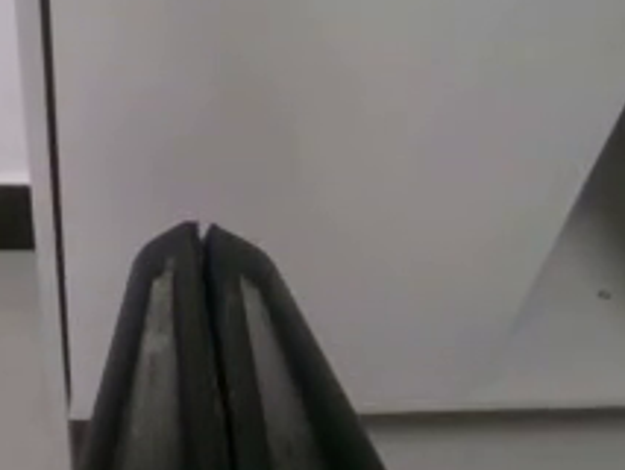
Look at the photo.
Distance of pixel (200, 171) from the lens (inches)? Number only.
14.7
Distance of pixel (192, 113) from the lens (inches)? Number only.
13.8
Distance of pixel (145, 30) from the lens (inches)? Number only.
12.6
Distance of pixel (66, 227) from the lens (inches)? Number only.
14.9
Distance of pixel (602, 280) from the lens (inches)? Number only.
24.2
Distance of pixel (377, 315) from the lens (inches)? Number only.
18.1
